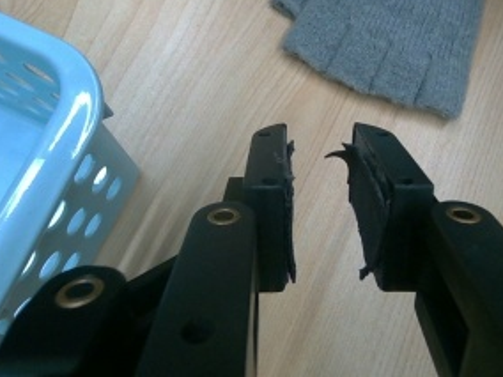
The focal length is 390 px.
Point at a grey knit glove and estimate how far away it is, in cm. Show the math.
Position in the image: (383, 30)
Endpoints: (289, 35), (475, 35)
Span in pixels = 475 − 289 = 186 px
True span ≈ 10.0 cm
Depth = focal length × true span ÷ span in pixels = 390 × 10.0 ÷ 186 = 21.0 cm
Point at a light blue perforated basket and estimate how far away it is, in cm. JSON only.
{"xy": [29, 170], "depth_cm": 8.1}
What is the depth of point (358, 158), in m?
0.103
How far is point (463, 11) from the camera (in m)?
0.207
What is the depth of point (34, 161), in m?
0.082
